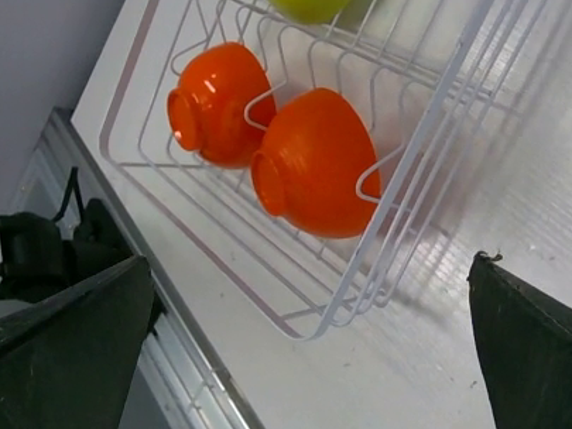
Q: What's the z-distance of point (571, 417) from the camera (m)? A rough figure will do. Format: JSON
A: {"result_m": 0.08}
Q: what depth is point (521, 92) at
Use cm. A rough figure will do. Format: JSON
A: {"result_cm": 37}
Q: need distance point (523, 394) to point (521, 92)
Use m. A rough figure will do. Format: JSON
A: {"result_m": 0.32}
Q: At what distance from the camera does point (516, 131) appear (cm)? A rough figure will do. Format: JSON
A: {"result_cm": 37}
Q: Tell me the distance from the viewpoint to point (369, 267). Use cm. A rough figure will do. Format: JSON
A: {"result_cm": 45}
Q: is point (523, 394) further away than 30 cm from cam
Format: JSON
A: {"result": false}
